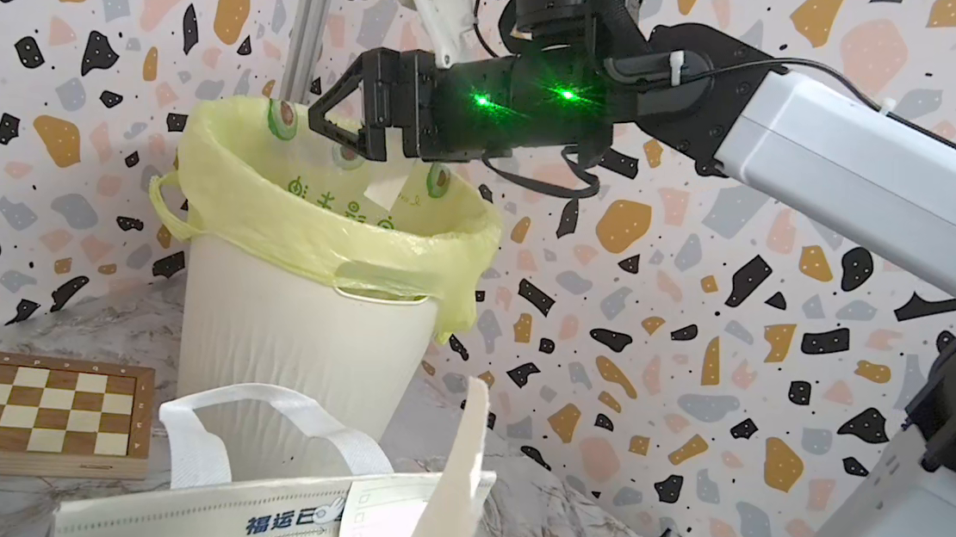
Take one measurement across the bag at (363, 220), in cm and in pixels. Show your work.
Real size: about 25.5 cm
Endpoints: (178, 147), (485, 269)
Size in the image = sqrt((485 - 178)^2 + (269 - 147)^2) = 330 px
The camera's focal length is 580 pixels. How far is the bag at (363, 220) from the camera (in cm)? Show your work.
Depth = focal length * real size / size in the image = 580 * 25.5 / 330 = 44.8 cm
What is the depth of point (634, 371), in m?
0.72
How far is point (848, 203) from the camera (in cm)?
31.3
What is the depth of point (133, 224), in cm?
74.6
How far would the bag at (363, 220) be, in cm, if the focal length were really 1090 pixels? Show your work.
Depth = focal length * real size / size in the image = 1090 * 25.5 / 330 = 84.2 cm
